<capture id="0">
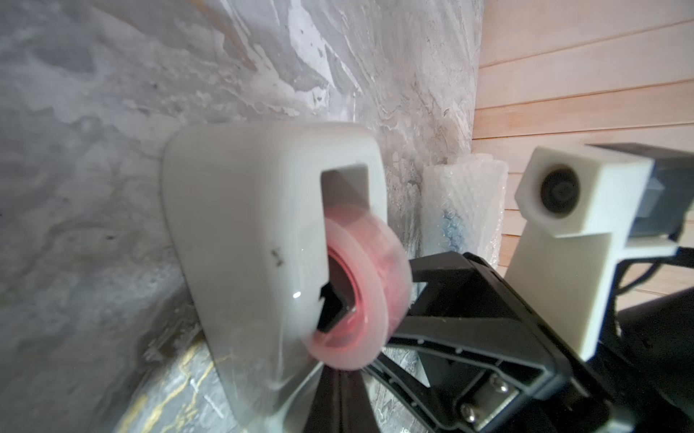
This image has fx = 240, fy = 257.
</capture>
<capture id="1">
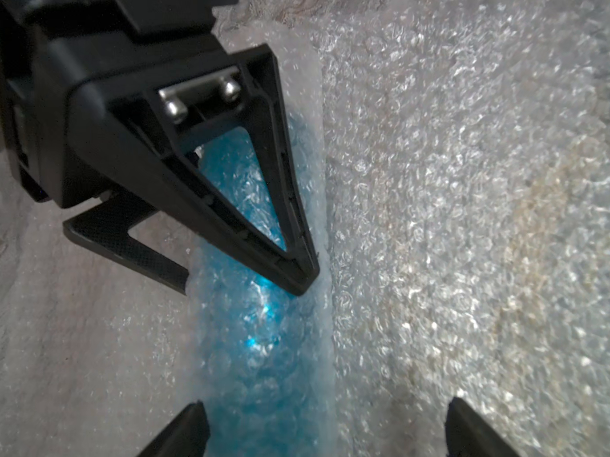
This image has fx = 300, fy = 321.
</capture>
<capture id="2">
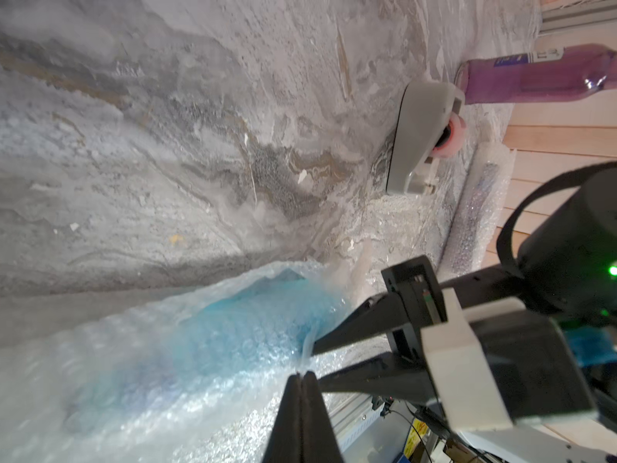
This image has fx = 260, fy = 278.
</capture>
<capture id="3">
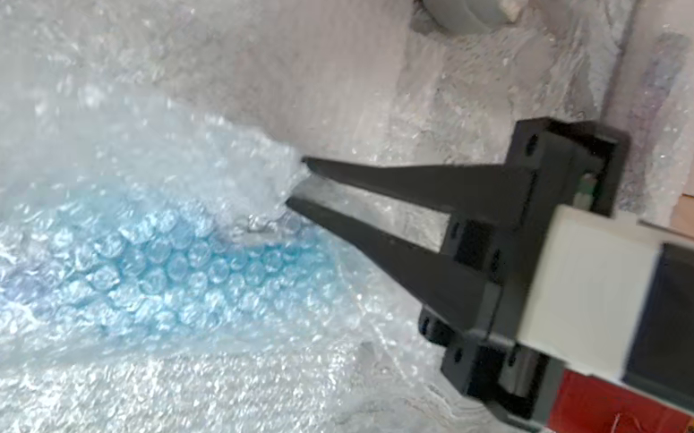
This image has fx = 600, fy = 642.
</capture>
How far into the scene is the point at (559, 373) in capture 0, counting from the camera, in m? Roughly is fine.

about 0.09 m

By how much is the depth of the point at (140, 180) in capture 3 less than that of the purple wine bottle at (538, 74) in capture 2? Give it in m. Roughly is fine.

0.07 m

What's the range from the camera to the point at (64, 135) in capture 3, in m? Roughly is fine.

about 0.22 m

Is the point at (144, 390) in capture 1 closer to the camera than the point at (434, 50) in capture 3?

yes

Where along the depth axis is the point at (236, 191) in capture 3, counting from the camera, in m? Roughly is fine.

about 0.29 m

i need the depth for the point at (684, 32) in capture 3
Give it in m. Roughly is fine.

about 0.57 m

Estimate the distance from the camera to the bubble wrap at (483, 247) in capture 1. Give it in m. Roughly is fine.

about 0.13 m

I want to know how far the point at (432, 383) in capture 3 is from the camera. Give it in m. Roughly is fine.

about 0.50 m

